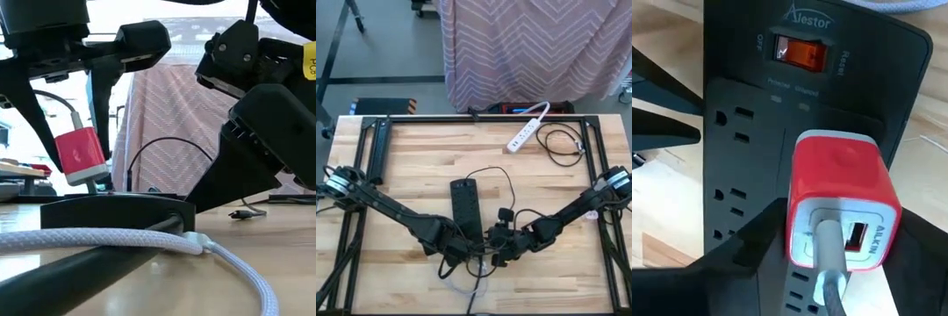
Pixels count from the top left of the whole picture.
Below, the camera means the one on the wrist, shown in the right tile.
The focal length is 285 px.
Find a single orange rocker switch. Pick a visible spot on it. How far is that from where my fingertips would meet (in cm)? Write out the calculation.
Where the fingertips would meet: pixel (833, 210), depth ~ 11.0 cm
Single orange rocker switch: pixel (804, 53), depth ~ 10.7 cm
Ahead = object depth - fingertip depth = 10.7 - 11.0 = -0.3 cm
Right of the fingertips ~ -1.1 cm
Down from the fingertips ~ -6.0 cm
Straight-line distance = sqrt(ahead**2 + right**2 + down**2) = sqrt((-0.3)**2 + (-1.1)**2 + (-6.0)**2) = 6.1 cm
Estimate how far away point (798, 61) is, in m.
0.11
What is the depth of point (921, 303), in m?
0.07
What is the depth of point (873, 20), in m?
0.10
